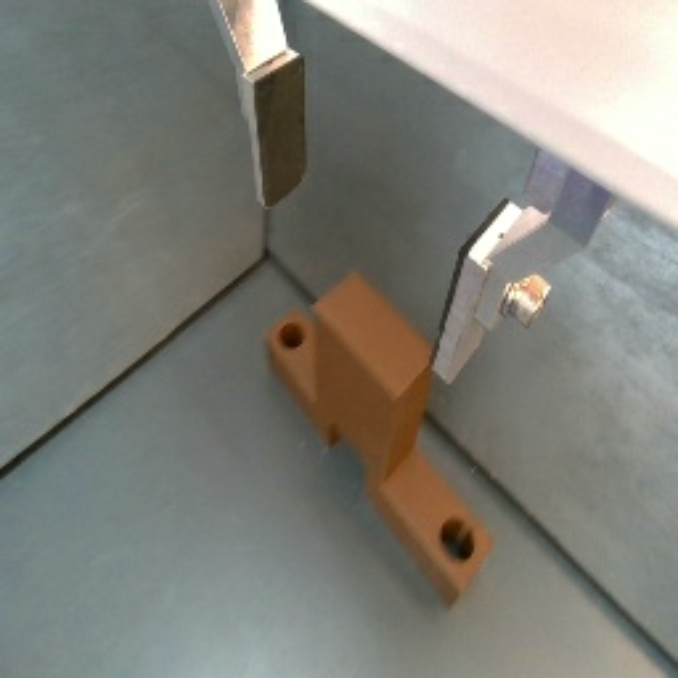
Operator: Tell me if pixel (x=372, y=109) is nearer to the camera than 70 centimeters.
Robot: Yes
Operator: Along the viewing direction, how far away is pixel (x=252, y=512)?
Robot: It's about 27.0 centimeters away.
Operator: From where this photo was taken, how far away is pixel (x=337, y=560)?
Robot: Its depth is about 25.6 centimeters.
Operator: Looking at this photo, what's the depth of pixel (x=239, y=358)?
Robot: I'd estimate 33.0 centimeters.
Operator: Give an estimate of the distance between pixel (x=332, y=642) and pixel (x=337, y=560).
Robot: 3.5 centimeters
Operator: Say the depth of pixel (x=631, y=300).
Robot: 23.7 centimeters.
